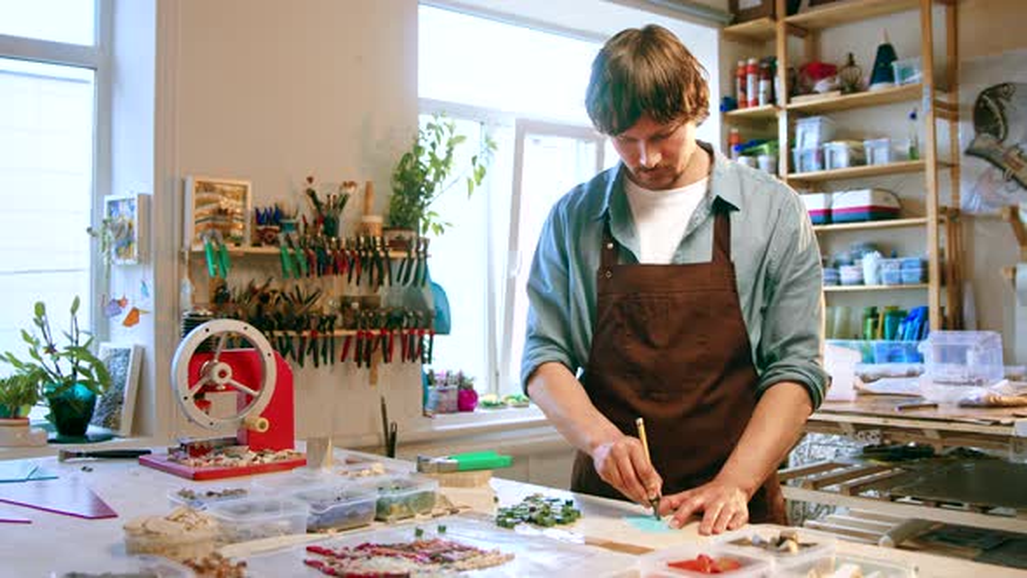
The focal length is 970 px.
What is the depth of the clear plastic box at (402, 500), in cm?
173.7
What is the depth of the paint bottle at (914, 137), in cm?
512.5
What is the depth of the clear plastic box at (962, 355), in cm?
393.9
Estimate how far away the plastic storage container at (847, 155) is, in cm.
517.6
